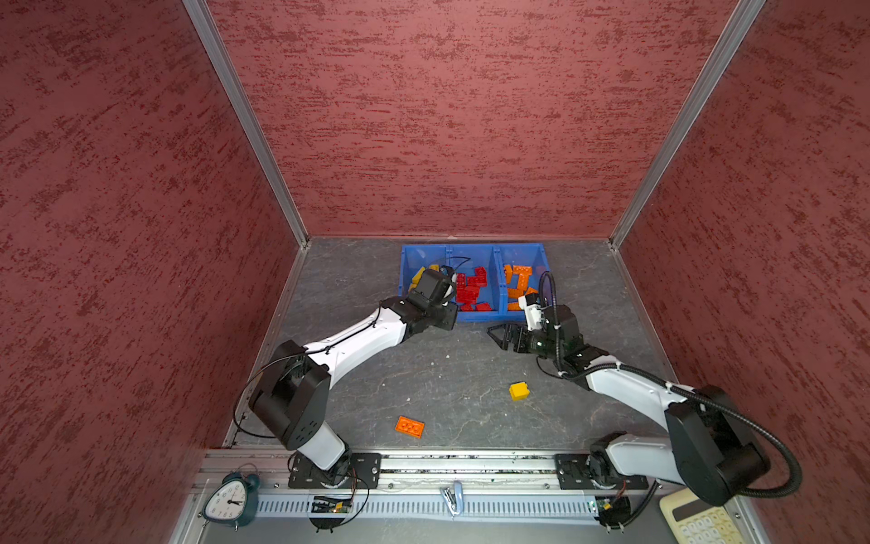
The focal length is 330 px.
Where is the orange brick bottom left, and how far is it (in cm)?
(413, 428), 81.0 cm
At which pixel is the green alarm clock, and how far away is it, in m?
(238, 491), 0.700 m
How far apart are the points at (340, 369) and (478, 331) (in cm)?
56.7
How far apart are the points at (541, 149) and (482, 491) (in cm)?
91.2
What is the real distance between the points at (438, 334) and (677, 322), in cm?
69.8
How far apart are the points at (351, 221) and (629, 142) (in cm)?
94.9
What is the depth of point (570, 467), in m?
0.760
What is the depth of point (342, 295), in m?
1.069
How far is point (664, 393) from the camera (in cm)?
49.1
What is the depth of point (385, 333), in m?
0.567
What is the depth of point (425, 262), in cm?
114.4
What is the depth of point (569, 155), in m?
0.996
